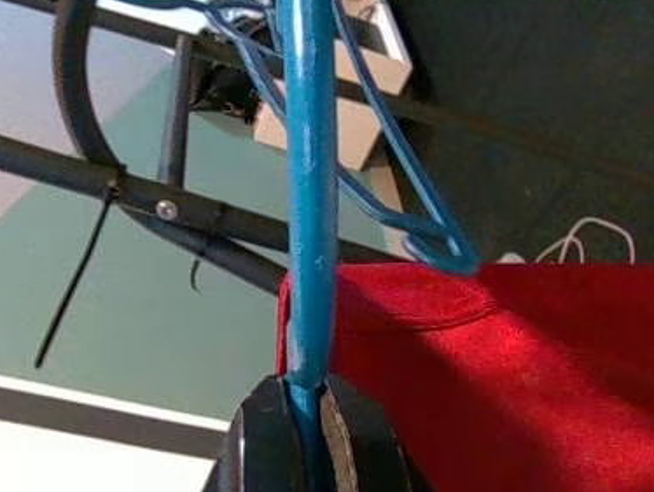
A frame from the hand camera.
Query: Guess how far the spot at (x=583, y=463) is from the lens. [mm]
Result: 143 millimeters
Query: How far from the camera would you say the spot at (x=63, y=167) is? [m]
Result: 0.388 meters
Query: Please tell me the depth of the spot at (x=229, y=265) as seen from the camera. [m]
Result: 0.434 meters
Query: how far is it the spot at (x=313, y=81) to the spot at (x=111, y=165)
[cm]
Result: 34.5 centimeters
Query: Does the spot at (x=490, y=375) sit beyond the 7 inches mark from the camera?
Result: No
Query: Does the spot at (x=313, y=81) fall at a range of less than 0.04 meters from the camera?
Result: No
